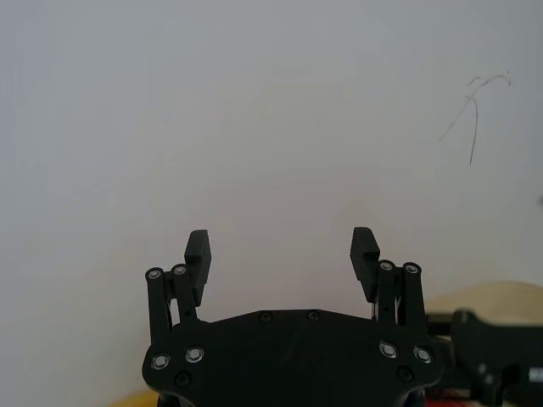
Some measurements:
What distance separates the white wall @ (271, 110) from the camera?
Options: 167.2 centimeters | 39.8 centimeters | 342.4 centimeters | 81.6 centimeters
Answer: 39.8 centimeters
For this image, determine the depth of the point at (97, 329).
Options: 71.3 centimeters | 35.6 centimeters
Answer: 35.6 centimeters
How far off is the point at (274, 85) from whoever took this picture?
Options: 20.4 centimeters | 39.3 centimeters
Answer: 39.3 centimeters
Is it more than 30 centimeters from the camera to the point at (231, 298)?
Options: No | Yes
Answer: Yes
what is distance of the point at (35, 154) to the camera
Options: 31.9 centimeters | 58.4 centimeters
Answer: 31.9 centimeters
